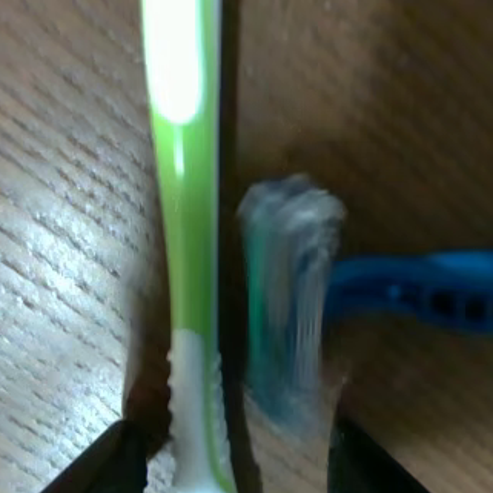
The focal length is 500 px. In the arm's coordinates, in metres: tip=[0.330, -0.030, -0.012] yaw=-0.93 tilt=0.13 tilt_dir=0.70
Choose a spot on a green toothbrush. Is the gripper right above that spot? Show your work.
Green toothbrush: pixel (194, 108)
Going straight down, the gripper lands at: (218, 444)
Error right in the picture ≈ -0.003 m
Error up in the picture ≈ 0.061 m
Picture right, in the arm's axes = (cos(yaw), sin(yaw)) = (cos(-0.93), sin(-0.93)) = (0.598, -0.802)
Picture up, in the arm's axes = (-sin(yaw), cos(yaw)) = (0.802, 0.598)
Move = error right × picture right + error up × picture up = -0.003 × (0.598, -0.802) + 0.061 × (0.802, 0.598) = (0.047, 0.039) m
Target = tip + move = (0.330, -0.030) + (0.047, 0.039) = (0.377, 0.009) m
Distance to move = √(0.047² + 0.039²) = 0.061 m
Lined up (within 0.02 m)? 0.061 ≥ 0.02, so no
